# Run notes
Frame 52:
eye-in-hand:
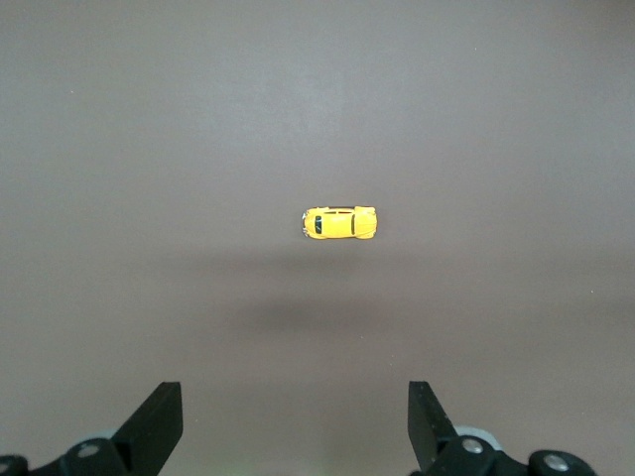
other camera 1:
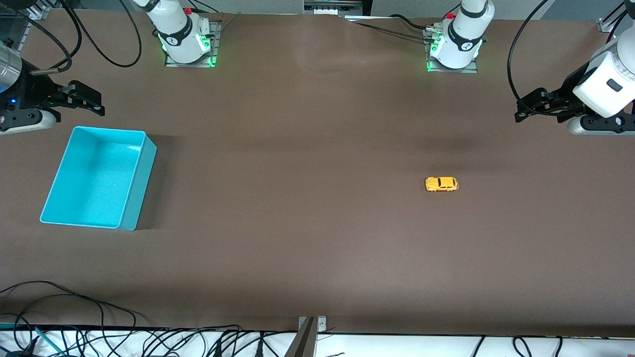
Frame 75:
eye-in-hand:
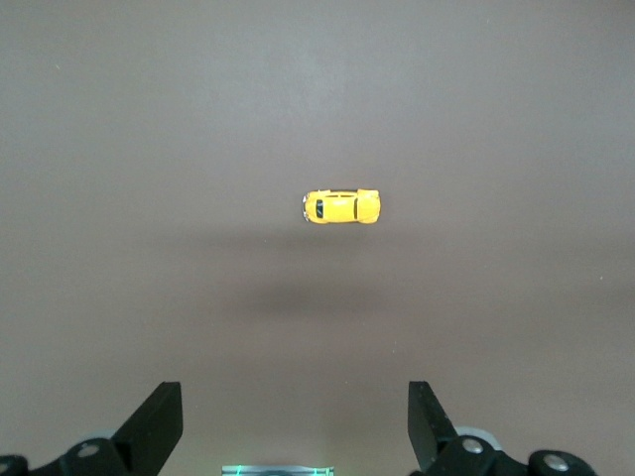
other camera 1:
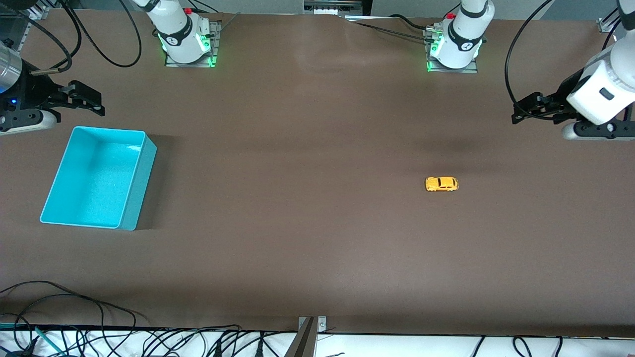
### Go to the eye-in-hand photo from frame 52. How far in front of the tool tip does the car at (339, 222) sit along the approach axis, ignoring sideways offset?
392 mm.

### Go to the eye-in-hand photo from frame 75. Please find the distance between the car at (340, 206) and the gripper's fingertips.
381 mm.

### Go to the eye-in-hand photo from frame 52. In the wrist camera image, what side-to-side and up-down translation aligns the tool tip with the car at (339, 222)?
Right 37 mm, up 56 mm.

